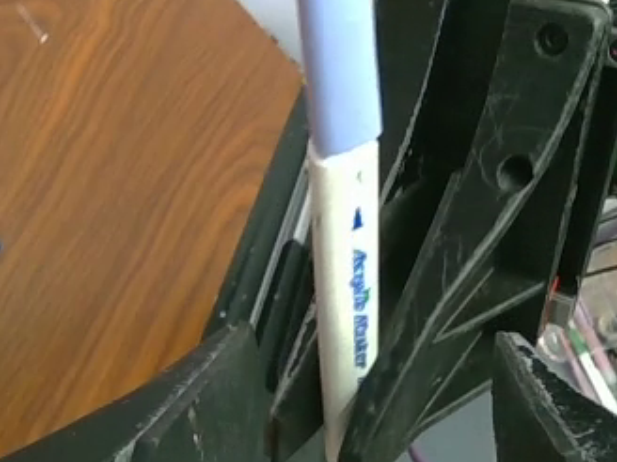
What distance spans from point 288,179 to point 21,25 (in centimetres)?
21.7

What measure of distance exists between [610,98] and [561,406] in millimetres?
115

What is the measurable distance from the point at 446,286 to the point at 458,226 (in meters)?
0.015

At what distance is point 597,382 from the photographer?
81.8 cm

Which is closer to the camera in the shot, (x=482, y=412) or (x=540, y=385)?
(x=540, y=385)

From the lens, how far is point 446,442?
55.6cm

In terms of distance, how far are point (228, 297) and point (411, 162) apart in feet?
0.927

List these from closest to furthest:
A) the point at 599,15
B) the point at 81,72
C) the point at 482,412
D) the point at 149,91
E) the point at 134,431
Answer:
the point at 134,431 → the point at 599,15 → the point at 81,72 → the point at 149,91 → the point at 482,412

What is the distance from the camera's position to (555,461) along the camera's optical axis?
0.276 ft

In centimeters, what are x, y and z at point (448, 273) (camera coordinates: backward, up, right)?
(-16.5, -1.0, 3.2)

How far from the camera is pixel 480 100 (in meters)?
0.192

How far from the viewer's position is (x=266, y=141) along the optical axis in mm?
575

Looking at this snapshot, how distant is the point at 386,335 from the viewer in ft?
0.534

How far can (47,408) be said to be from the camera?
33.6 centimetres

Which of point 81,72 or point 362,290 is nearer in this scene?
point 362,290

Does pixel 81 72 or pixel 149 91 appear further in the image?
pixel 149 91

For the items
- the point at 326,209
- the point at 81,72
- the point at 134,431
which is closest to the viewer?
the point at 134,431

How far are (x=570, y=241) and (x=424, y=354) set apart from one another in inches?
2.73

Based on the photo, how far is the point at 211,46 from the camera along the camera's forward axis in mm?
580

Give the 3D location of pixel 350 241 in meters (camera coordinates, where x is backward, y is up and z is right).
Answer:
(-0.136, -0.002, 0.008)

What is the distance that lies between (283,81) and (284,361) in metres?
0.283

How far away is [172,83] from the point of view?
1.705 ft

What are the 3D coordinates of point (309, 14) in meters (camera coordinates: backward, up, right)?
(-0.106, 0.031, 0.000)
